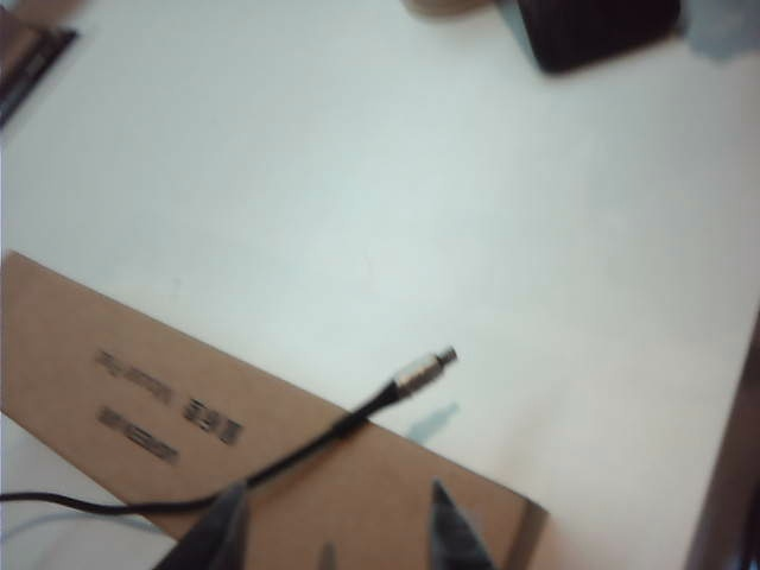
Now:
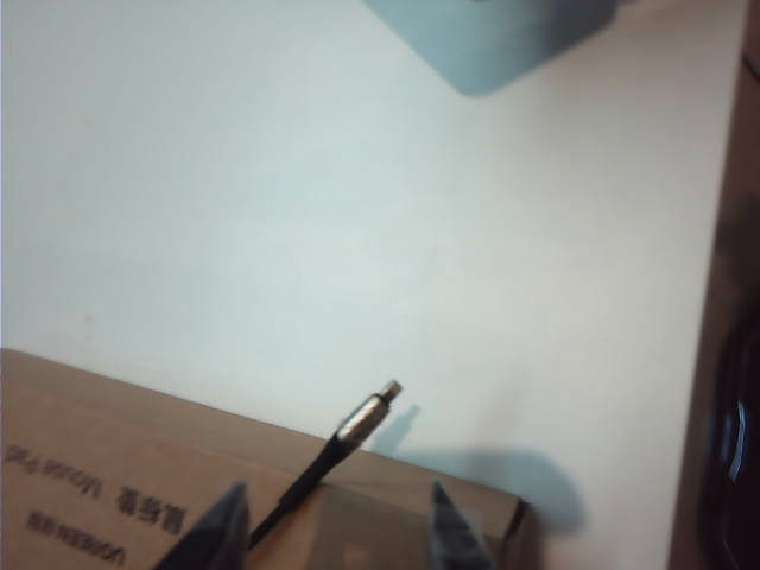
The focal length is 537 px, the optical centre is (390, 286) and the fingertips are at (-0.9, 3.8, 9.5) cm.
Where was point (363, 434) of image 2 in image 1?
[418, 386]
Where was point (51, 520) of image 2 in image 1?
[121, 418]
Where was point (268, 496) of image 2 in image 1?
[322, 420]
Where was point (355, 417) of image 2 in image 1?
[413, 368]
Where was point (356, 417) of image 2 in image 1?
[414, 369]
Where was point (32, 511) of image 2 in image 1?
[106, 408]
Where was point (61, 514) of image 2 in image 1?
[130, 414]
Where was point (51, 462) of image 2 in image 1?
[132, 369]
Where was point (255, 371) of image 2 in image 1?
[317, 347]
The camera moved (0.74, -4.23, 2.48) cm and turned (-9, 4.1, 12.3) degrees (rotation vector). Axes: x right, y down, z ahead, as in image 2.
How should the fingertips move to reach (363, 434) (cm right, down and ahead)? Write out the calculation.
Same point in image 1: (418, 386)
Lens distortion: small
Without the rotation = (418, 386) rotated by (9, -4.1, -12.3) degrees = (391, 297)
Shift in y = 297 - 434 = -137 px
Pixels from centre = 297 - 286 = 11 px
Depth = (focal length · move down - pixels from centre · move ahead) / shift = (537 · (-4.23) - 11 · 2.48) / (-137) = (-2271.51 - 27.28) / (-137) = -2298.79 / (-137) = 16.8 cm
Right of the camera = (x - centre x) · depth / focal length = (363 - 390) · 16.8 / 537 = -0.8 cm
Down from the camera = (y - centre y) · depth / focal length = (434 - 286) · 16.8 / 537 = 4.6 cm
Offset = (right, down, depth) - fingertips = (-0.8, 4.6, 16.8) - (-0.9, 3.8, 9.5) = (0.1, 0.8, 7.3) cm
Would closing now pinch that exact spot? no
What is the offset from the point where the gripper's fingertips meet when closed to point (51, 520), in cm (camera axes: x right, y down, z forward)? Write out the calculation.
Same point in image 1: (121, 418)
Lens distortion: small
Without the rotation = (121, 418) rotated by (9, -4.1, -12.3) degrees = (108, 393)
Shift in y = 393 - 520 = -127 px
Pixels from centre = 393 - 286 = 107 px
Depth = (focal length · move down - pixels from centre · move ahead) / shift = (537 · (-4.23) - 107 · 2.48) / (-127) = (-2271.51 - 265.36) / (-127) = -2536.87 / (-127) = 20.0 cm
Right of the camera = (x - centre x) · depth / focal length = (51 - 390) · 20.0 / 537 = -12.6 cm
Down from the camera = (y - centre y) · depth / focal length = (520 - 286) · 20.0 / 537 = 8.7 cm
Offset = (right, down, depth) - fingertips = (-12.6, 8.7, 20.0) - (-0.9, 3.8, 9.5) = (-11.7, 4.9, 10.5) cm
Would closing now pinch that exact spot? no
